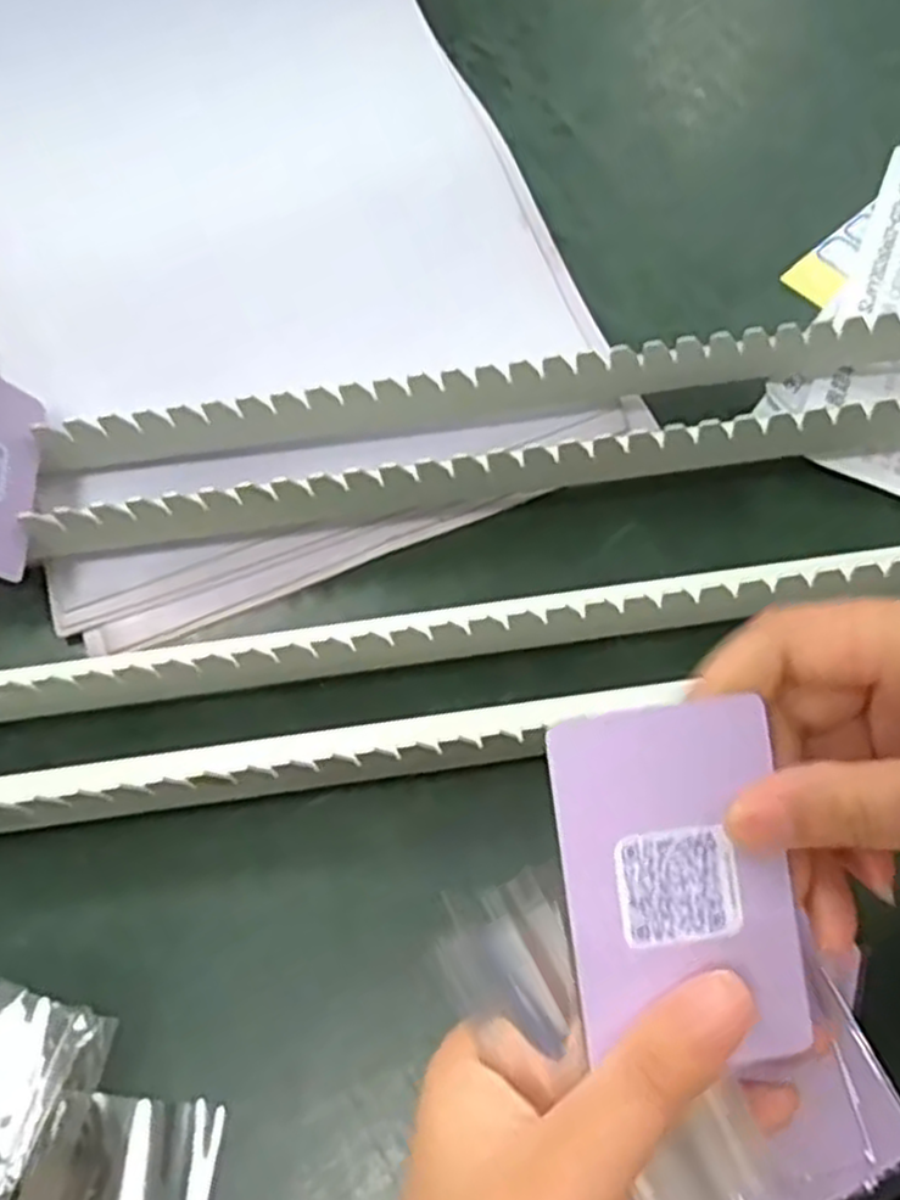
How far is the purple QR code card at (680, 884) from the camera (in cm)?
21.9
